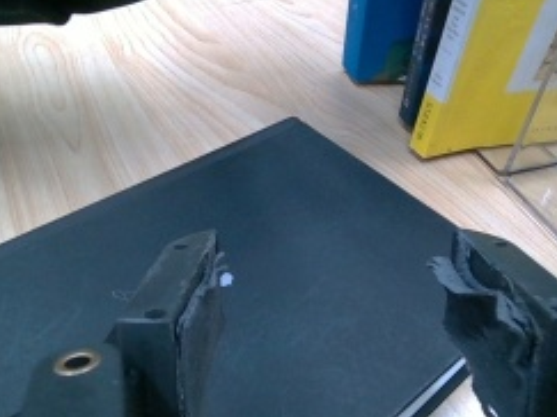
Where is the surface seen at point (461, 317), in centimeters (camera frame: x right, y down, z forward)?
(3.5, 2.1, 9.2)

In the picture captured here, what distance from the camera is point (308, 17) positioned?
45.3 centimetres

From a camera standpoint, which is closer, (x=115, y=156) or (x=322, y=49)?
(x=115, y=156)

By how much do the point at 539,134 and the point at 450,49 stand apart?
7.2 cm

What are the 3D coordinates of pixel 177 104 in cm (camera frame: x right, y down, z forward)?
(-6.7, -6.9, 33.9)

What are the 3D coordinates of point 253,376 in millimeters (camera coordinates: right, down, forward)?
(-8, 53, 155)

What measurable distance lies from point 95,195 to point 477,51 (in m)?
0.213

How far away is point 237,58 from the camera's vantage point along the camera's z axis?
391 mm

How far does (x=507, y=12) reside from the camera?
0.792 feet

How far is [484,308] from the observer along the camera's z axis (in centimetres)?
8.3

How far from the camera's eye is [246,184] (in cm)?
22.3

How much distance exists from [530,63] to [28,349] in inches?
10.59

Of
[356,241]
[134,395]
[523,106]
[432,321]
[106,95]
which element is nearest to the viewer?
[134,395]

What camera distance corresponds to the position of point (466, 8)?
24.0cm

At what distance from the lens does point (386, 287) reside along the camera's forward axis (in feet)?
0.594

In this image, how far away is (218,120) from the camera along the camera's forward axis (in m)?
0.326

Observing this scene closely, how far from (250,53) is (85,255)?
25.3 centimetres

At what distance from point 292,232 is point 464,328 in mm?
114

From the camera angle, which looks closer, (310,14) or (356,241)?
(356,241)

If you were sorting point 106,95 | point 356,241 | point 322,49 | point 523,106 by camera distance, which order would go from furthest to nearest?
point 322,49, point 106,95, point 523,106, point 356,241

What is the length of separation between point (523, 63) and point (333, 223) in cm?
14.8

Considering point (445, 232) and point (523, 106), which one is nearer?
point (445, 232)

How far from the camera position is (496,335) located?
3.15 inches
